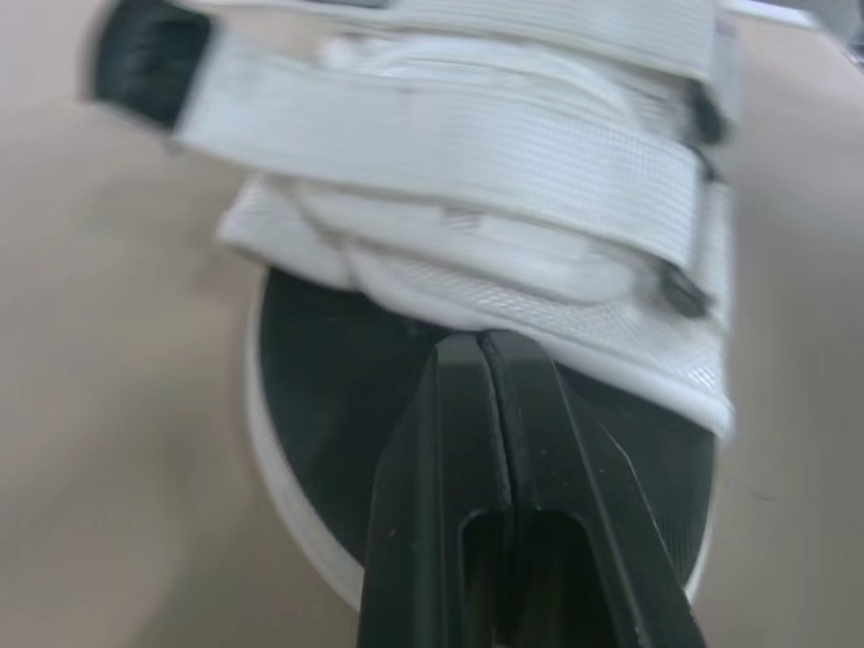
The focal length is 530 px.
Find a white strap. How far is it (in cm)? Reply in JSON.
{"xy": [488, 149], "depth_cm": 10.0}
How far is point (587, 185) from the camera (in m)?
0.101
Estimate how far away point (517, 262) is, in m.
0.099
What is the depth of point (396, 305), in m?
0.106
